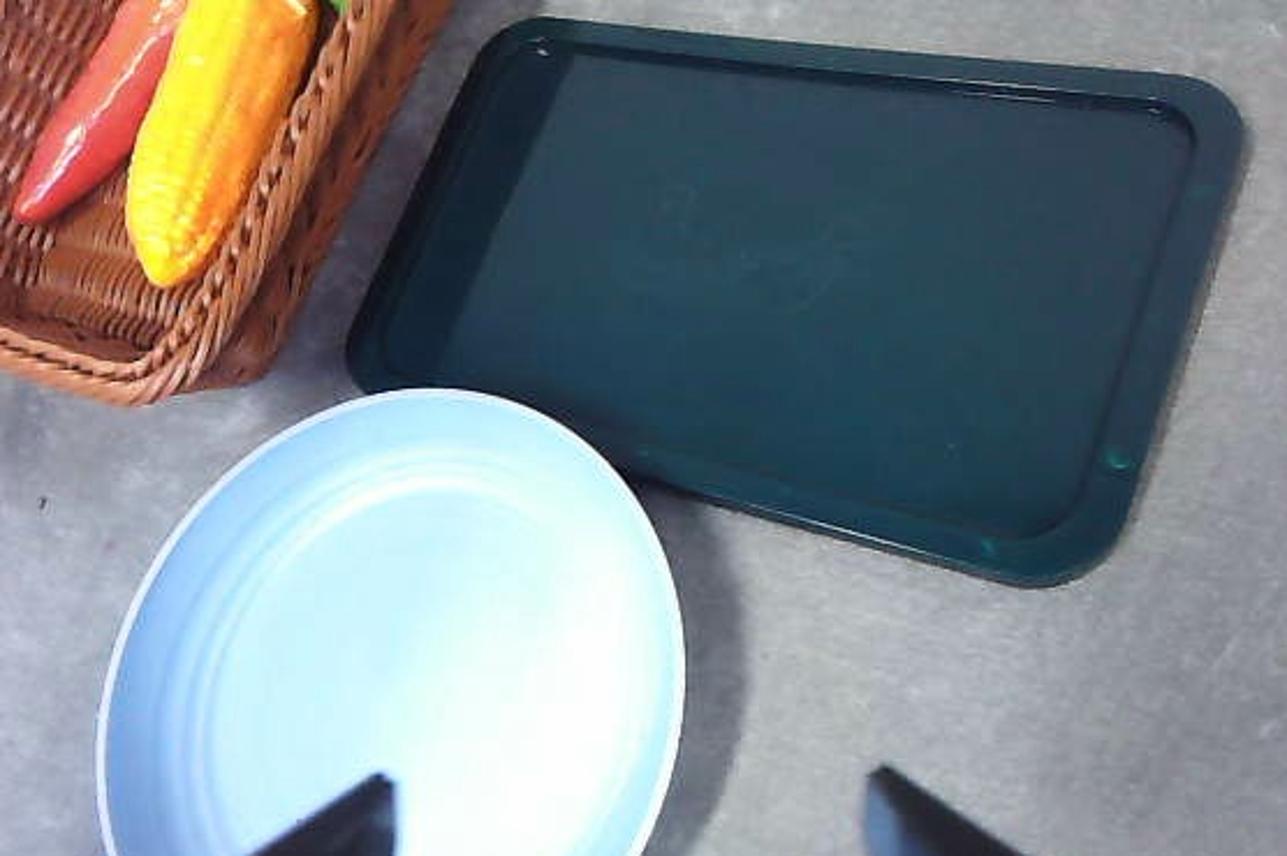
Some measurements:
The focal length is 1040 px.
Prompt: Please tell me how long the flat black rectangular tray @ (797, 292) is. In millimeters, please.
Response: approximately 270 mm

Prompt: I'd like the distance from the camera to the flat black rectangular tray @ (797, 292). In millimeters, please.
Response: approximately 333 mm

